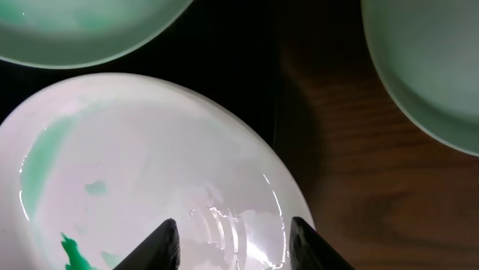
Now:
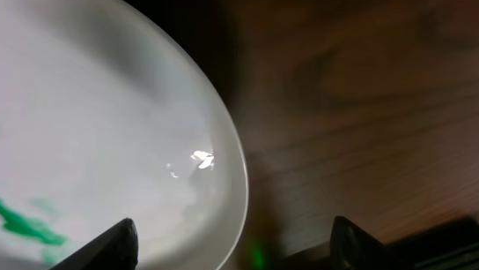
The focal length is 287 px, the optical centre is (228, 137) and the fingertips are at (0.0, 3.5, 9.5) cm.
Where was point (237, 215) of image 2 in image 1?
out of view
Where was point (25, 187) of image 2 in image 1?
[102, 241]
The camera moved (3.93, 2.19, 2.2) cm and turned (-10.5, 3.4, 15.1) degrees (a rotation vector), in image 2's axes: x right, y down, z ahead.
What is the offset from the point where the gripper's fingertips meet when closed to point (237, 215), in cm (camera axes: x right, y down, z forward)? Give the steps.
Same point in image 1: out of view, so can't triangulate
Estimated depth ≈ 14.3 cm
Right of the camera = (x - centre x) · depth / focal length = (237 - 228) · 14.3 / 287 = 0.4 cm
Down from the camera = (y - centre y) · depth / focal length = (215 - 137) · 14.3 / 287 = 3.9 cm
From the fingertips = (right, down, depth) - fingertips = (0.4, 3.9, 14.3) - (0.0, 3.5, 9.5) = (0.4, 0.4, 4.8) cm
Between the fingers? no
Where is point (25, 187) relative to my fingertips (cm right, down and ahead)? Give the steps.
Same point in image 1: (102, 241)
Lens distortion: small
Without the rotation = (102, 241) rotated by (10.5, -3.4, -15.1) degrees = (113, 217)
Parallax in x = 113 - 25 = 88 px
Pixels from centre = 113 - 228 = -115 px
Depth = (focal length · move right - pixels from centre · move ahead) / parallax = (287 · 3.93 - (-115) · 2.2) / 88 = (1127.91 - (-253)) / 88 = 1380.91 / 88 = 15.7 cm
Right of the camera ≈ -11.3 cm
Down from the camera ≈ 2.8 cm
From the fingertips = (right, down, depth) - fingertips = (-11.3, 2.8, 15.7) - (0.0, 3.5, 9.5) = (-11.3, -0.7, 6.2) cm
Between the fingers? no
